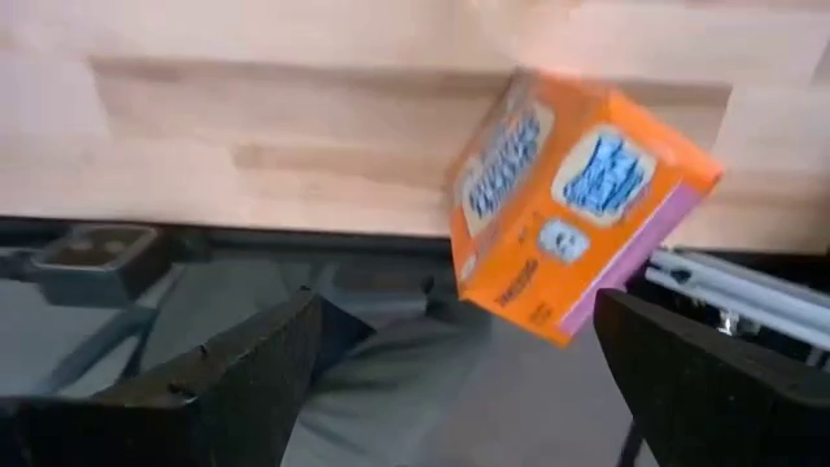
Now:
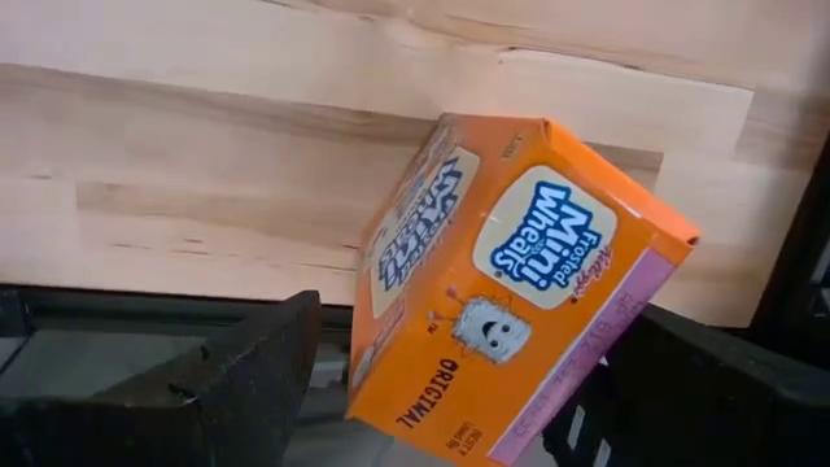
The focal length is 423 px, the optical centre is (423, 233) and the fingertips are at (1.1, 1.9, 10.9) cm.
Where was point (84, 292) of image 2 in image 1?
[245, 230]
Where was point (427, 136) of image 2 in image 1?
[503, 88]
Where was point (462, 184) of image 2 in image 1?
[540, 137]
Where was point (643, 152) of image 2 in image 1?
[711, 89]
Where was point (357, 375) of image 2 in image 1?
[464, 273]
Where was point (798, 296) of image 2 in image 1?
out of view
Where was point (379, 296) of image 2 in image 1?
[473, 222]
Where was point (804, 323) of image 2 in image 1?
out of view
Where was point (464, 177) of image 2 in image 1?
[542, 130]
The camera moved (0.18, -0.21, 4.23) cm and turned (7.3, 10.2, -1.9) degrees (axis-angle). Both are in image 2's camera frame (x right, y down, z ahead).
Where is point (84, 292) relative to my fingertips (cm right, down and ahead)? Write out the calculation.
In image 1: (245, 230)
Lens distortion: small
Without the rotation = (245, 230) rotated by (-7.3, -10.2, 1.9) degrees = (146, 279)
Disparity in x = 146 - 84 = 62 px
Pixels from centre = 146 - 423 = -277 px
Depth = (focal length * move right - pixels from centre * move ahead) / disparity = (423 * 0.18 - (-277) * 4.23) / 62 = (76.14 - (-1171.71)) / 62 = 1247.85 / 62 = 20.1 cm
Right of the camera ~ -16.3 cm
Down from the camera ~ 2.8 cm
Offset = (right, down, depth) - fingertips = (-16.3, 2.8, 20.1) - (1.1, 1.9, 10.9) = (-17.4, 0.9, 9.2) cm
Between the fingers? no
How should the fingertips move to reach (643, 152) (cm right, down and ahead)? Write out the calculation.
In image 1: (711, 89)
Lens distortion: small
Without the rotation = (711, 89) rotated by (-7.3, -10.2, 1.9) degrees = (608, 165)
Disparity in x = 608 - 643 = -35 px
Pixels from centre = 608 - 423 = 185 px
Depth = (focal length * move right - pixels from centre * move ahead) / disparity = (423 * 0.18 - 185 * 4.23) / (-35) = (76.14 - 782.55) / (-35) = -706.41 / (-35) = 20.2 cm
Right of the camera = (x - centre x) * depth / focal length = (643 - 423) * 20.2 / 423 = 10.5 cm
Down from the camera = (y - centre y) * depth / focal length = (152 - 233) * 20.2 / 423 = -3.9 cm
Offset = (right, down, depth) - fingertips = (10.5, -3.9, 20.2) - (1.1, 1.9, 10.9) = (9.4, -5.8, 9.3) cm
Between the fingers? no
